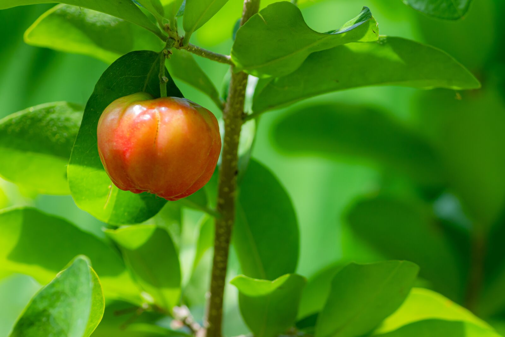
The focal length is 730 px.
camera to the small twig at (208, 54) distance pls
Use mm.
138
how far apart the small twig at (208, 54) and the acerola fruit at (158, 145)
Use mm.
22
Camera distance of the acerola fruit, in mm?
127
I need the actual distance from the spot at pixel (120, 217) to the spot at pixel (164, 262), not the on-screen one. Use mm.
34
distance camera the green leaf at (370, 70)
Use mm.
154
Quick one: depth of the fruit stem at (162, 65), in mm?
135
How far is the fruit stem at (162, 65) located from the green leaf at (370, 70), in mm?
46
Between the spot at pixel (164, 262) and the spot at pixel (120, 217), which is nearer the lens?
spot at pixel (120, 217)
